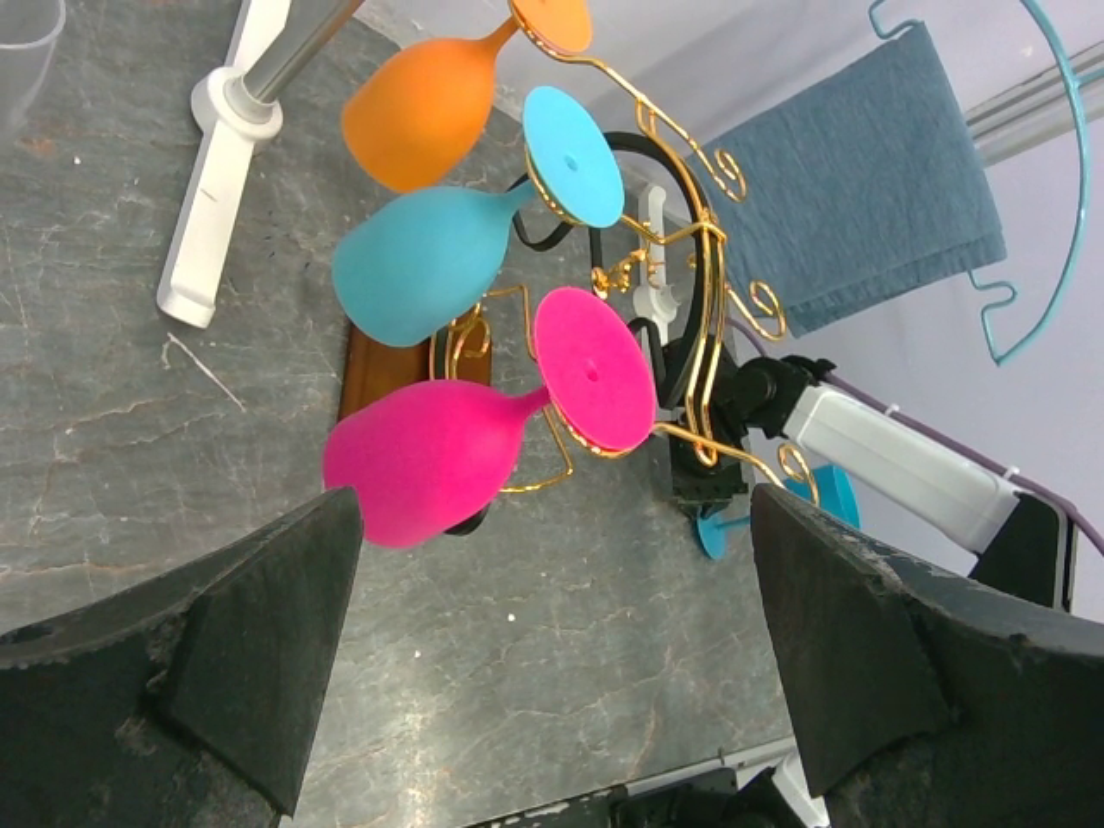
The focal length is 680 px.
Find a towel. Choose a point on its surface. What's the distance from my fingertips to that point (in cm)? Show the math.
Where the fingertips would meet: at (551, 499), depth ≈ 14.9 cm
Towel: at (868, 207), depth ≈ 61.0 cm
Forward = object depth − fingertip depth = 61.0 − 14.9 = 46.1 cm
Right of the fingertips ≈ 28.1 cm
Down from the fingertips ≈ -20.6 cm
Distance = √(forward² + right² + down²) = √(46.1² + 28.1² + (-20.6)²) = 57.8 cm
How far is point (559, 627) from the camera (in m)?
0.614
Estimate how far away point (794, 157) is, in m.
0.627
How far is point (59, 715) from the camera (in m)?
0.061
